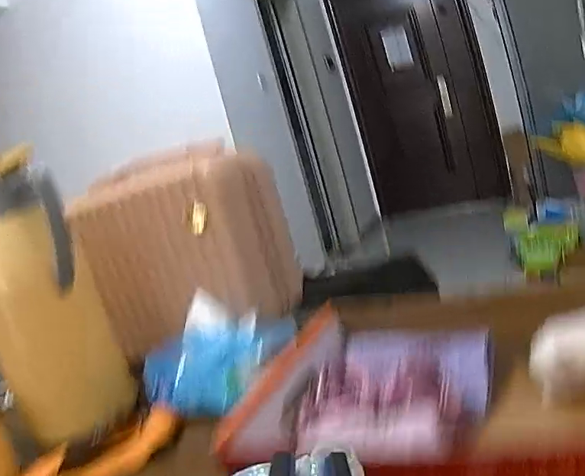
The front-to-back separation from the pink suitcase near column 184, row 232 back to pixel column 425, row 48 is 383.8 centimetres.
Straight-line distance, the pink suitcase near column 184, row 232 to pixel column 34, row 333: 19.7 centimetres.
The yellow jug near column 39, row 301 is at a depth of 53.4 centimetres.
The scene depth at pixel column 214, row 174 is 60.7 centimetres.
